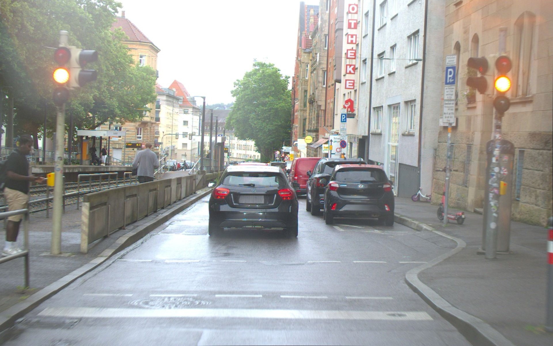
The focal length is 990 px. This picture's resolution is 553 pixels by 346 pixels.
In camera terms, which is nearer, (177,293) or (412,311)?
(412,311)

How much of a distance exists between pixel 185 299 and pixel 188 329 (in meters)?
1.81

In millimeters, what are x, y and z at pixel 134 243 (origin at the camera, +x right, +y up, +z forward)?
(-2292, -1199, 16155)

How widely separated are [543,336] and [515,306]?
1.47m

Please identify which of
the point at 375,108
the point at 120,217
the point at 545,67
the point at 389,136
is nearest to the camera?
the point at 120,217

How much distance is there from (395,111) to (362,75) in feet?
46.9

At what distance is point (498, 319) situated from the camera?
25.7 ft

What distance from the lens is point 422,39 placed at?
1596 inches

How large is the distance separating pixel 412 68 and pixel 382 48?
1127 cm

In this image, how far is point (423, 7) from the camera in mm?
39939

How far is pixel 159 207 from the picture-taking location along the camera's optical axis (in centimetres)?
2358

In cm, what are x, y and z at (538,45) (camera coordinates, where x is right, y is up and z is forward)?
(621, 290, 2327)

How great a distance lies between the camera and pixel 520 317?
8079mm

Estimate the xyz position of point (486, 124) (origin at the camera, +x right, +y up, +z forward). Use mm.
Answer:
(5978, 1263, 27864)

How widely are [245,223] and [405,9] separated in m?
29.5

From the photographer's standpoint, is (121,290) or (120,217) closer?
(121,290)

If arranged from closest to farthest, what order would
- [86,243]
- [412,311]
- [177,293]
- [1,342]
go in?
[1,342], [412,311], [177,293], [86,243]

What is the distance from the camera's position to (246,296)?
1001 cm

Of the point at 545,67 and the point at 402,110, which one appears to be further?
the point at 402,110

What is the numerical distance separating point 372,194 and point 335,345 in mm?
16437

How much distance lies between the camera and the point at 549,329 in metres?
7.55

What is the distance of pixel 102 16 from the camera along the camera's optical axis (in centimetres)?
6770

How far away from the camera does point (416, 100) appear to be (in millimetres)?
41490
